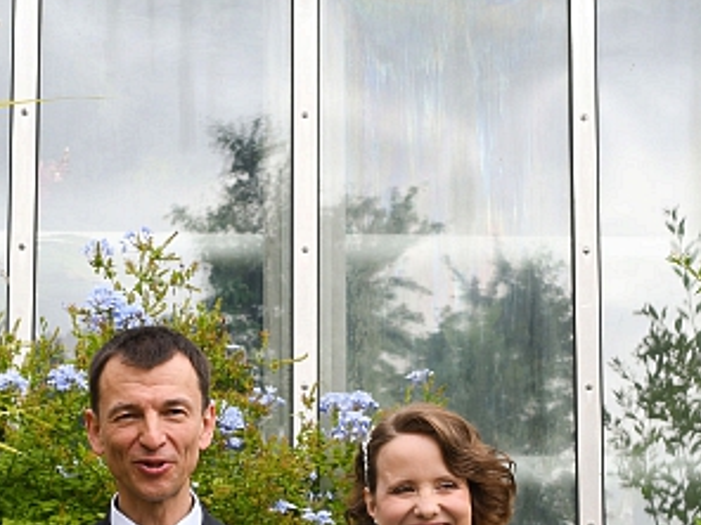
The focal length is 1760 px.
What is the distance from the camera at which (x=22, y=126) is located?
21.2ft

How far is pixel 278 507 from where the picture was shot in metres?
5.04

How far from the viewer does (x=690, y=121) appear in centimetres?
659

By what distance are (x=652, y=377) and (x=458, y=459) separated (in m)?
3.62

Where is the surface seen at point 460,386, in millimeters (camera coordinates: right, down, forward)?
(402, 454, 6425)

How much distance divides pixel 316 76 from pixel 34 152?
1.07m

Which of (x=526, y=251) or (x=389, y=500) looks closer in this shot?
(x=389, y=500)

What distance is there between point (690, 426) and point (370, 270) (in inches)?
50.9

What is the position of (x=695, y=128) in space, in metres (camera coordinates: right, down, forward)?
(1.29, -0.50, 6.59)

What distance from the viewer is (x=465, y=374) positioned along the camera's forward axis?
6436 mm

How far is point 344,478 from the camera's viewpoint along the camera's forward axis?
17.3ft

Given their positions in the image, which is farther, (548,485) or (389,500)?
(548,485)

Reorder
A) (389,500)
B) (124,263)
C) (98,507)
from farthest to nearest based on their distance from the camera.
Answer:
(124,263) → (98,507) → (389,500)

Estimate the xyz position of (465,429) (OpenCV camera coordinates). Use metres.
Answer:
(0.19, 0.28, 2.97)

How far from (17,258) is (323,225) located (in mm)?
1113

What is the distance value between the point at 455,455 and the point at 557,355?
3.57m

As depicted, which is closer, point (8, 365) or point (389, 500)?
point (389, 500)

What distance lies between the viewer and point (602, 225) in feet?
21.4

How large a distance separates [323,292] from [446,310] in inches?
18.0

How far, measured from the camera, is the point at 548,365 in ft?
21.1

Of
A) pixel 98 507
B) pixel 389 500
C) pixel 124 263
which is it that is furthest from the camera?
pixel 124 263

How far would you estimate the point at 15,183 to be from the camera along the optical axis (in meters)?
6.42

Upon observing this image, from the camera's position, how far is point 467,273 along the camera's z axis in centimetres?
648
